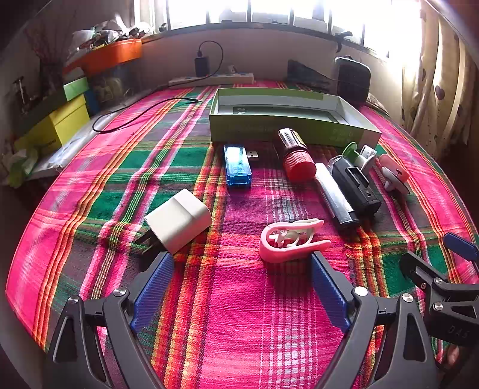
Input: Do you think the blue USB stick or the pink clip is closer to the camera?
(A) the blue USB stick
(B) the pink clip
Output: B
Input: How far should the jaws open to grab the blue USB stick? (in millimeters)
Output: 22 mm
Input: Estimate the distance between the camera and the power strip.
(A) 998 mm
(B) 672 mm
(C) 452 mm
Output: C
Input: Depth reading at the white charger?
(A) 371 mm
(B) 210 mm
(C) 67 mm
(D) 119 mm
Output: D
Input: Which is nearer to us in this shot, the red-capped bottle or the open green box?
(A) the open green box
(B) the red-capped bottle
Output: B
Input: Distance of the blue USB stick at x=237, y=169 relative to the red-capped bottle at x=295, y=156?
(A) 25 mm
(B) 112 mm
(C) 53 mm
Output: C
